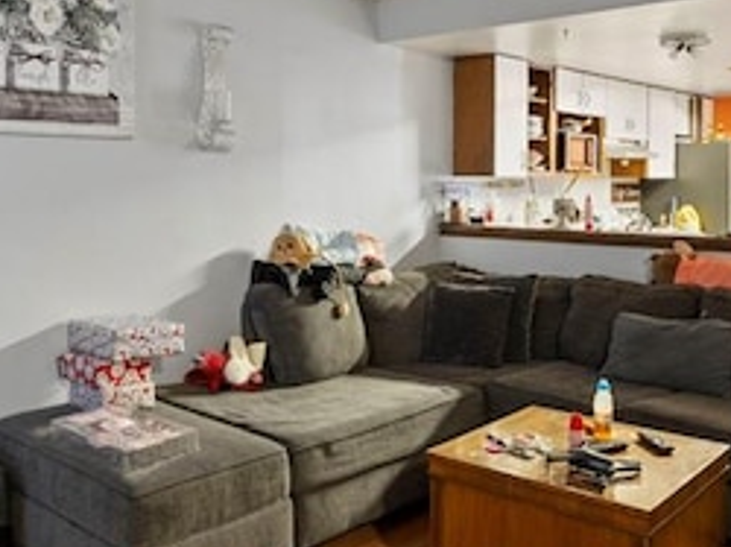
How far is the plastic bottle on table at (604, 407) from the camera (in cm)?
278.7
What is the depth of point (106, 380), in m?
3.145
